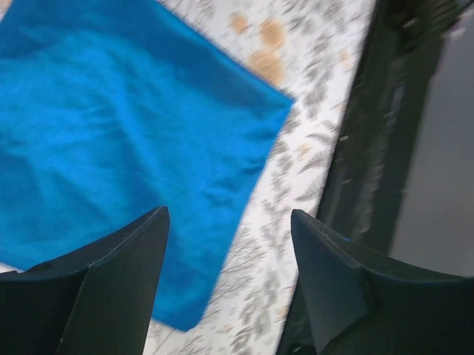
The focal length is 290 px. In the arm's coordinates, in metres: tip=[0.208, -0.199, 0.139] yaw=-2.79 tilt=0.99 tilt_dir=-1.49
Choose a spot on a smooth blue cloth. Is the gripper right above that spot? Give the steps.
Smooth blue cloth: at (129, 117)
Going straight down, the gripper lands at: (179, 206)
Gap right in the picture ≈ -0.045 m
Gap up in the picture ≈ 0.076 m
Picture right, in the arm's axes = (cos(yaw), sin(yaw)) = (cos(-2.79), sin(-2.79)) = (-0.939, -0.344)
Picture up, in the arm's axes = (-sin(yaw), cos(yaw)) = (0.344, -0.939)
Move = gap right × picture right + gap up × picture up = -0.045 × (-0.939, -0.344) + 0.076 × (0.344, -0.939) = (0.068, -0.056) m
Goal = tip + move = (0.208, -0.199) + (0.068, -0.056) = (0.276, -0.255) m
Distance to move = √(0.068² + (-0.056)²) = 0.088 m
Lined up (within 0.02 m)? 0.088 ≥ 0.02, so no
